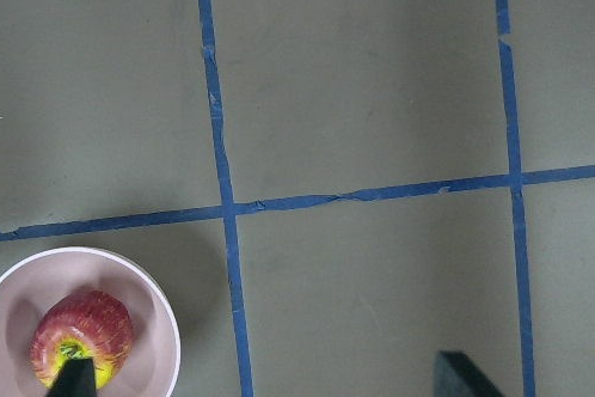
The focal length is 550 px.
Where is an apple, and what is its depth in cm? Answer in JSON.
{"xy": [84, 340], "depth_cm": 40.5}
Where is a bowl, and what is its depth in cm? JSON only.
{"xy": [147, 300], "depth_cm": 45.3}
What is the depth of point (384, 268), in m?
0.46
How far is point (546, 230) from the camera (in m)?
0.45
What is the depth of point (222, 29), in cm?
44.4
